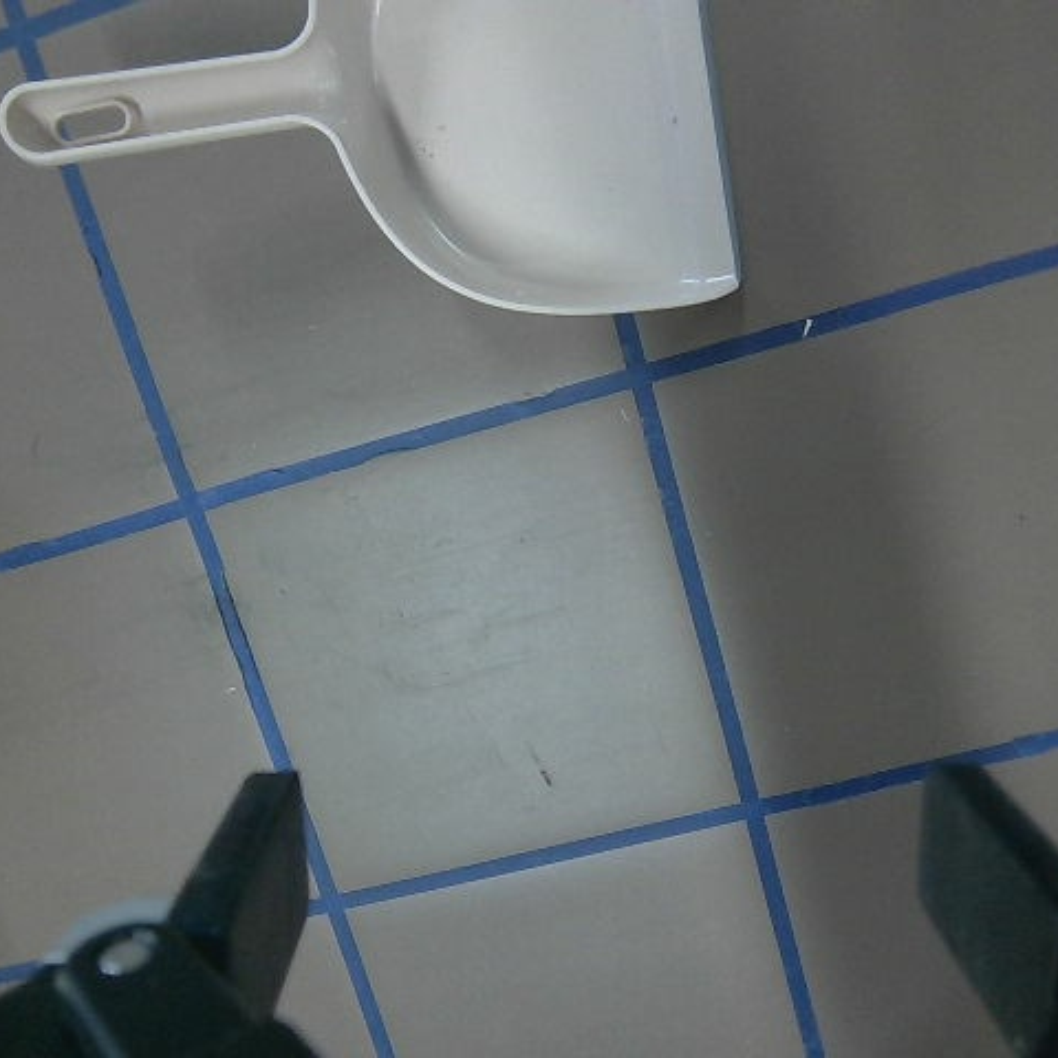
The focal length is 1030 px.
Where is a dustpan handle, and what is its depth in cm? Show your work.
Pixel: (102, 115)
Edge pixels: (0, 131), (337, 76)
Size in the image = sqrt((337 - 0)^2 + (131 - 76)^2) = 341 px
True size ≈ 13.3 cm
Distance from the camera = focal length * true size / size in the image = 1030 * 13.3 / 341 = 40.2 cm
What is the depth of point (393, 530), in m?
0.53
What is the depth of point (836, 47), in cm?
46.3
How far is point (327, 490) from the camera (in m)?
0.53
